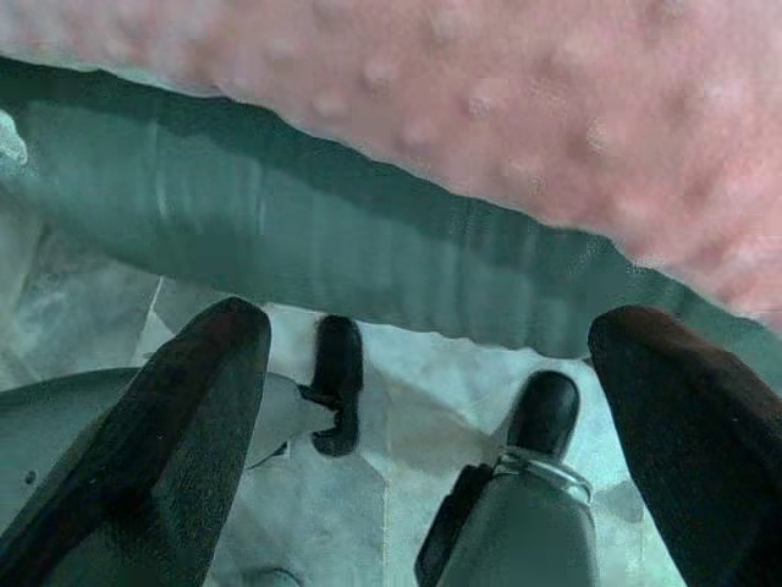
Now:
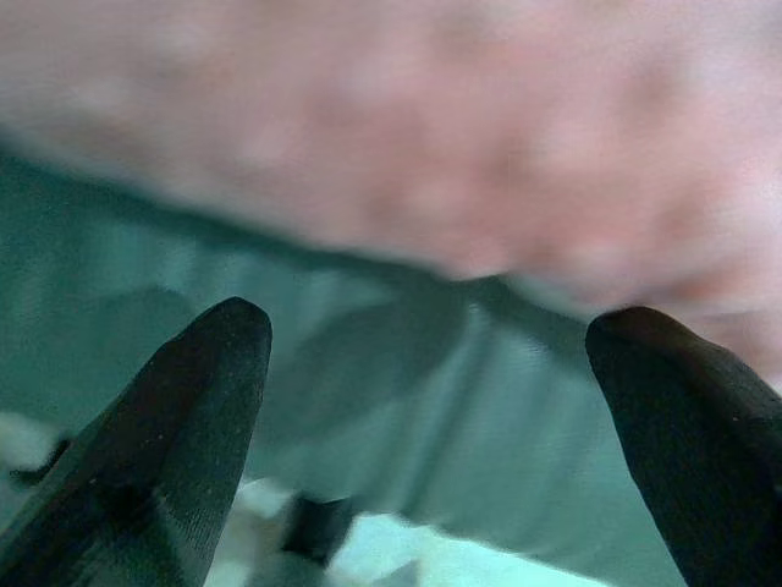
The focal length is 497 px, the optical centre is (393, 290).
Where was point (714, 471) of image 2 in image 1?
on the gripper
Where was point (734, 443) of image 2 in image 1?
on the gripper
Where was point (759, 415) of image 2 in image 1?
on the gripper
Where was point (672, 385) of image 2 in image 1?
on the gripper
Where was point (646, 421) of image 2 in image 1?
on the gripper
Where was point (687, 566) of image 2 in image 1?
on the gripper
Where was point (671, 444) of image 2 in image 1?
on the gripper
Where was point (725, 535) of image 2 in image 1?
on the gripper
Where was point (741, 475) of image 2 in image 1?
on the gripper
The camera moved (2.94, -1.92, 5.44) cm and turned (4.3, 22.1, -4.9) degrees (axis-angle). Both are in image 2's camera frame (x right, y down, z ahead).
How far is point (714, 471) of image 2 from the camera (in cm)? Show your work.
Match in image 1: it moves with the camera, so can't triangulate
Depth by eye ≈ 6.4 cm
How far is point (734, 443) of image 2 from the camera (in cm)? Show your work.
Match in image 1: it moves with the camera, so can't triangulate
Depth by eye ≈ 6.0 cm
